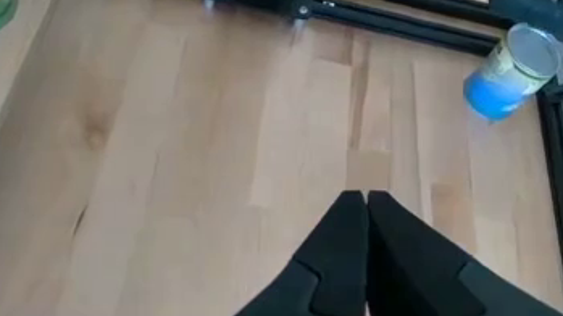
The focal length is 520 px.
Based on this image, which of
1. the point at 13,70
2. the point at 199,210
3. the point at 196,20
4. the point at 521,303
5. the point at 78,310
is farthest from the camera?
the point at 196,20

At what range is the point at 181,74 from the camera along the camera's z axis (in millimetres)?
554

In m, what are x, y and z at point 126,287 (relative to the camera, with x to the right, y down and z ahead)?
(-0.131, 0.109, 0.456)

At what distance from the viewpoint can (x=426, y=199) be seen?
546mm

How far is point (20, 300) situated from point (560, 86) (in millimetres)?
608

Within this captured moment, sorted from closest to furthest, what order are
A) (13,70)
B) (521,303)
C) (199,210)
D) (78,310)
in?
1. (521,303)
2. (13,70)
3. (78,310)
4. (199,210)

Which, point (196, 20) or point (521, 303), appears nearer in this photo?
point (521, 303)

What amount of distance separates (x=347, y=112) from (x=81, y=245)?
297mm

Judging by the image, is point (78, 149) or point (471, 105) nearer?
point (78, 149)

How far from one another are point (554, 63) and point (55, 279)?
52.5cm

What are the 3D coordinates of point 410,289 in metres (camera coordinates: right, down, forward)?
(0.017, 0.017, 0.067)

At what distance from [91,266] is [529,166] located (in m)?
0.474

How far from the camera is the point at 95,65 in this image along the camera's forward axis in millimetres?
539

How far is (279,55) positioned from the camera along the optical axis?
58.8cm

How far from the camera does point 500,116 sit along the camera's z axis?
60.0 centimetres

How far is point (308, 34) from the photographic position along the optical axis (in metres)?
0.610

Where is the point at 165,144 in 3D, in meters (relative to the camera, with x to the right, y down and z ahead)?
(-0.113, -0.014, 0.517)

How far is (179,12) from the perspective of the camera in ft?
1.928

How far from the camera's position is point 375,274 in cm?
8.4

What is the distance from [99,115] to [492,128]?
436mm

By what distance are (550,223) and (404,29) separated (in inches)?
10.96

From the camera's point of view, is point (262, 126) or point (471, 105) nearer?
point (262, 126)

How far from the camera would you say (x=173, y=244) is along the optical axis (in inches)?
18.84
